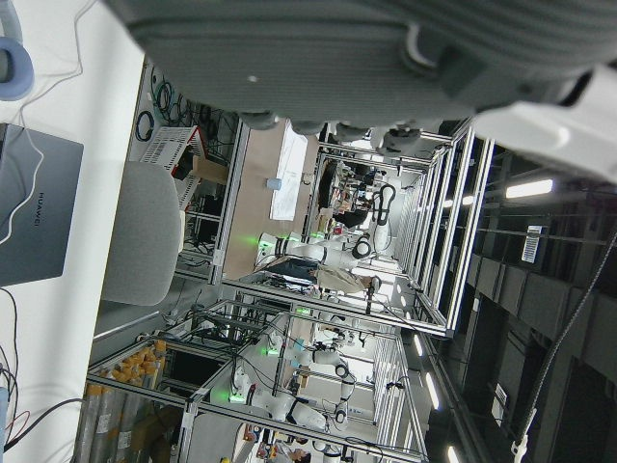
(1) In this picture, how far from the camera is pixel [120, 198]?
Options: 1147 mm | 769 mm
Solution: 1147 mm
(2) Checking: how far is pixel [124, 252] from pixel [152, 237]?
Options: 84 mm | 45 mm
Solution: 84 mm
(3) At what distance from the camera does pixel [261, 122] appear?
Options: 92 mm | 161 mm
Solution: 161 mm
(4) what is distance of pixel [95, 81] to the camera
Options: 971 mm | 1792 mm | 526 mm
Solution: 971 mm
